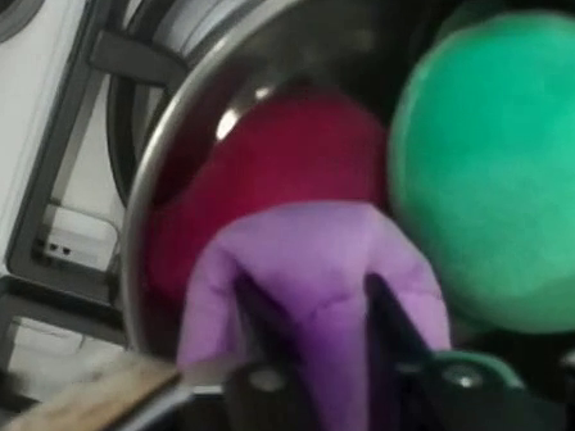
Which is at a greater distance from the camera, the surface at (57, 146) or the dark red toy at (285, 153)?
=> The surface at (57, 146).
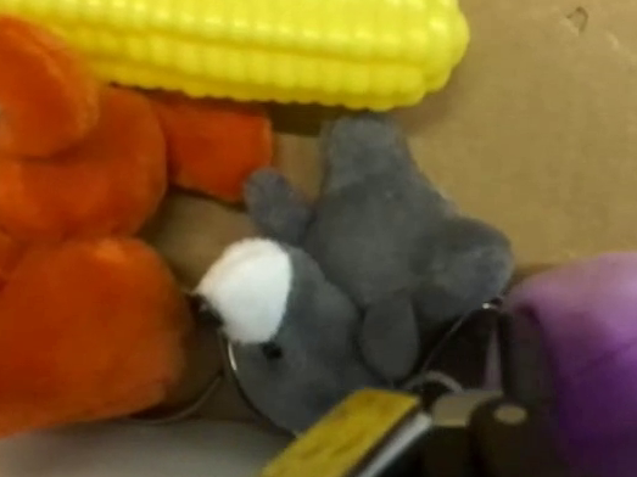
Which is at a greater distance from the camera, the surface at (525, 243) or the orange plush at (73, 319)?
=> The surface at (525, 243).
